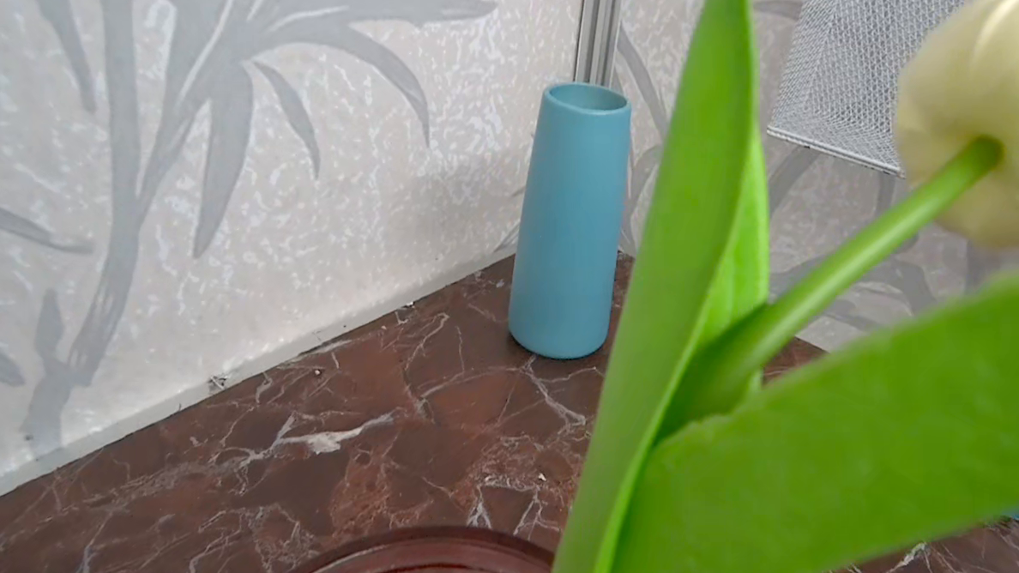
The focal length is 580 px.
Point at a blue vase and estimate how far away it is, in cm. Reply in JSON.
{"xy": [581, 141], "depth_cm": 43.7}
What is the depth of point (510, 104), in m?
0.658
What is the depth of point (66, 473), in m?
0.391
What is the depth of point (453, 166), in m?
0.630
